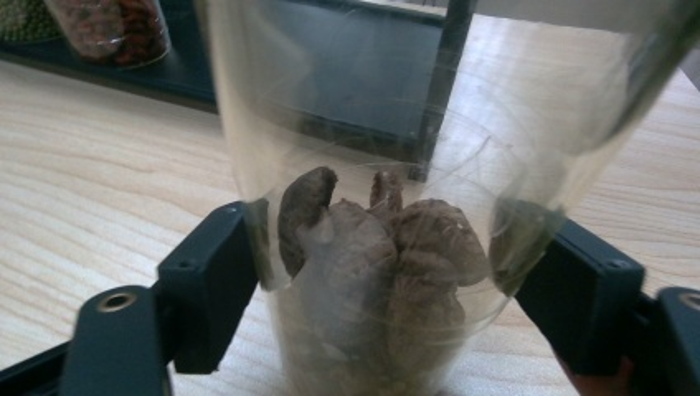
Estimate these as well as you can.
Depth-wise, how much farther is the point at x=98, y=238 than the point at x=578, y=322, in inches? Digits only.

3.4

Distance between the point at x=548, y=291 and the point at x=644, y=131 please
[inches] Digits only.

9.2

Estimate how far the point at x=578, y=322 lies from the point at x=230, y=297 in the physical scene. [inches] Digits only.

2.8

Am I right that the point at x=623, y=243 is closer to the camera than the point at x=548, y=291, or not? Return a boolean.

false

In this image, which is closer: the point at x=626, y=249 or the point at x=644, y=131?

point at x=626, y=249

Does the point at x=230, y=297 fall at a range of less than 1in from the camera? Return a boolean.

false

